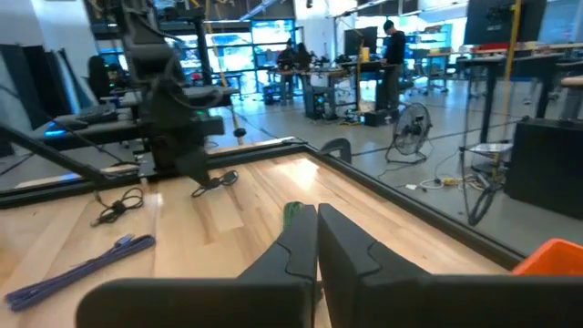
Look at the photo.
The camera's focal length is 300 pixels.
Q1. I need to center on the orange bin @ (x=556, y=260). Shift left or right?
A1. Easy: right.

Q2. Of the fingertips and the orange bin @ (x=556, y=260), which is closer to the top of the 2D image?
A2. The fingertips are closer to the top edge than the orange bin @ (x=556, y=260).

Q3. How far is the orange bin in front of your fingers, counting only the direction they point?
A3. Close to 13cm.

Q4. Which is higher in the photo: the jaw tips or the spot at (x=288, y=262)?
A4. In the photo, the jaw tips appear higher than the spot at (x=288, y=262).

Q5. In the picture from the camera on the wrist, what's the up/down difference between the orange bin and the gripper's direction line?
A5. Around 12cm down, I think.

